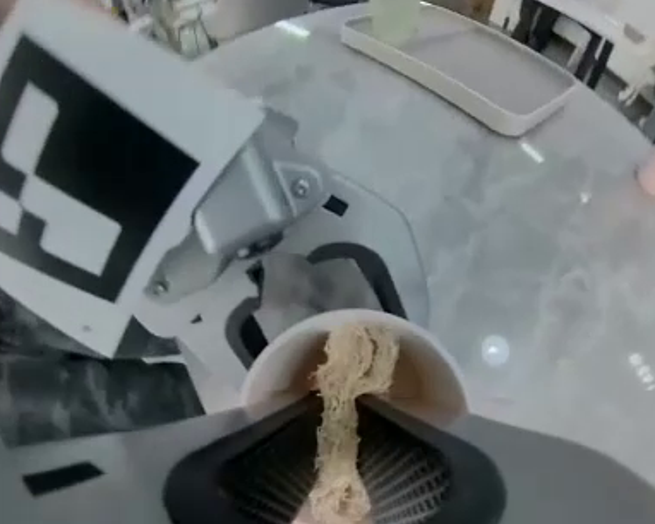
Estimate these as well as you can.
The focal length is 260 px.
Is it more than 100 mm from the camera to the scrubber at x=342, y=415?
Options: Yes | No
No
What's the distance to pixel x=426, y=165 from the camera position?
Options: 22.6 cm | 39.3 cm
22.6 cm
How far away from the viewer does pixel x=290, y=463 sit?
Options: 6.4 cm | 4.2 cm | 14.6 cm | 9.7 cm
6.4 cm
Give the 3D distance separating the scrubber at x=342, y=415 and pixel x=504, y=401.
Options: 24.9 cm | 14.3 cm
14.3 cm
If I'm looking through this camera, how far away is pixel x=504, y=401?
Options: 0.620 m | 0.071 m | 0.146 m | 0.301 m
0.146 m
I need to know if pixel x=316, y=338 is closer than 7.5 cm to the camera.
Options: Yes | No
No
